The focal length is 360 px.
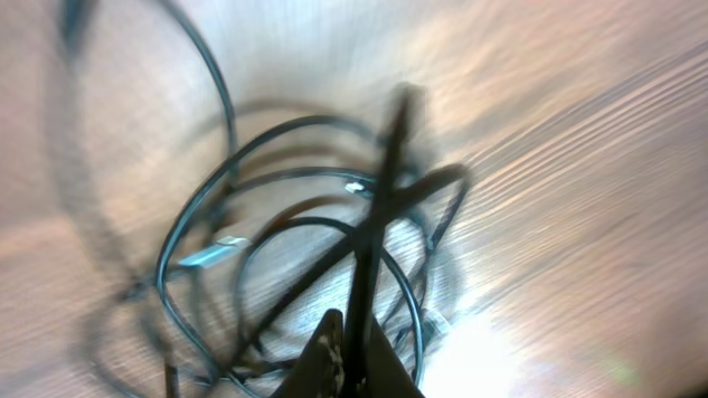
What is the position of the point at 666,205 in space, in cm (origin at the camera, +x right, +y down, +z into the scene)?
(21.0, 0.4, 24.2)

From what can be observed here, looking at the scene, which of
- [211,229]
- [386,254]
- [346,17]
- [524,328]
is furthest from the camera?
[524,328]

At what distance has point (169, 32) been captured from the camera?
16.5 cm

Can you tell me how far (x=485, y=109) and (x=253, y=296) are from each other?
0.561 ft

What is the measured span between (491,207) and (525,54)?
87 mm

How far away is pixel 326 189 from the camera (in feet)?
0.657

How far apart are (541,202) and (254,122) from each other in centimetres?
17.7

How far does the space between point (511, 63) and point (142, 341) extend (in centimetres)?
26.2

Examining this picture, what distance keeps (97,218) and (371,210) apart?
0.144 meters

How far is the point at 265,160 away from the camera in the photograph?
0.622 ft

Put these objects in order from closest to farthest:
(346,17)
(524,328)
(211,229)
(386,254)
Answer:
(346,17), (211,229), (386,254), (524,328)

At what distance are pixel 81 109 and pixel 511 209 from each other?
9.31 inches

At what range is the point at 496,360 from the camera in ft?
0.858

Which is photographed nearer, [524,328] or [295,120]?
[295,120]

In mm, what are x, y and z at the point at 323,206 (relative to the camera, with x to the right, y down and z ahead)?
(-17, 4, 203)

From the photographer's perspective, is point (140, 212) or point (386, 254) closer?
point (140, 212)

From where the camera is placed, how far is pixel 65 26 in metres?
0.157

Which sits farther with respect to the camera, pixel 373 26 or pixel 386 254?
pixel 386 254

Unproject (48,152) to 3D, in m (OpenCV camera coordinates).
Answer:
(-0.146, -0.022, 0.172)

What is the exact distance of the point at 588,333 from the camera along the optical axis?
268mm

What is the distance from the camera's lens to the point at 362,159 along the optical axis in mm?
198

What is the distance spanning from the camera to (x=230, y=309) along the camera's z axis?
0.214m

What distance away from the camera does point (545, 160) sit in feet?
0.709
